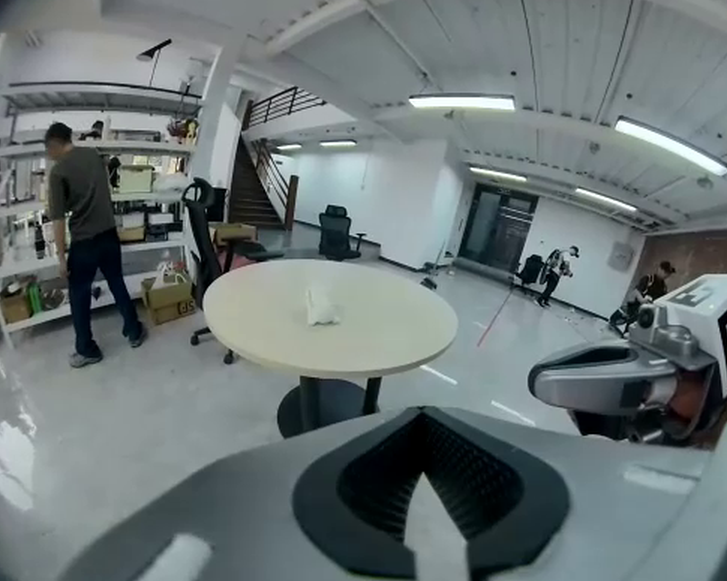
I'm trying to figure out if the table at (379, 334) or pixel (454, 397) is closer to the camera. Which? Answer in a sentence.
Comparing how far the table at (379, 334) and pixel (454, 397) are from the camera, the nearer is the table at (379, 334).
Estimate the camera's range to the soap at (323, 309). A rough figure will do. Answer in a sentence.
The distance from the camera to the soap at (323, 309) is 0.7 m.
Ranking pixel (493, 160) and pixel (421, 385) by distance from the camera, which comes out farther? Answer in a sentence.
Of pixel (493, 160) and pixel (421, 385), the more distant from the viewpoint is pixel (493, 160).
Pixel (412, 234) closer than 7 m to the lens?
yep
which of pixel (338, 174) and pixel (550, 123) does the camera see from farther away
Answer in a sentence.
Of pixel (338, 174) and pixel (550, 123), the one sitting further away is pixel (338, 174).
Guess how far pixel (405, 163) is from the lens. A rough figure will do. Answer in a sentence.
Along the camera's viewing axis, pixel (405, 163) is 4.6 m out.
